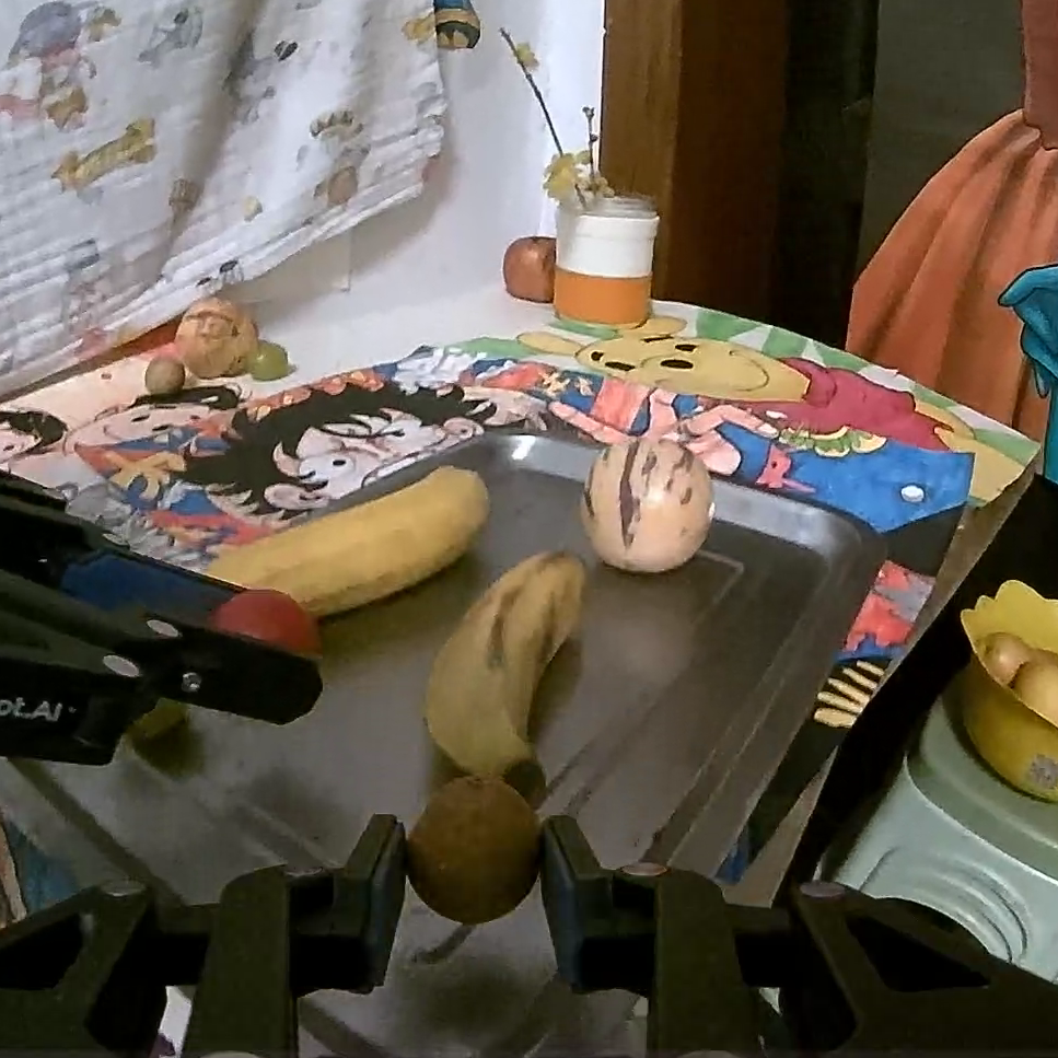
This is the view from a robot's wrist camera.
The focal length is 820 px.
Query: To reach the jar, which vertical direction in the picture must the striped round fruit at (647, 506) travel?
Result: up
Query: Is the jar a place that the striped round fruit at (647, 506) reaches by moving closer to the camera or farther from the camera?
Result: farther
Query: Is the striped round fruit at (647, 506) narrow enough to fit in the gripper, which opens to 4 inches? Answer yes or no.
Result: yes
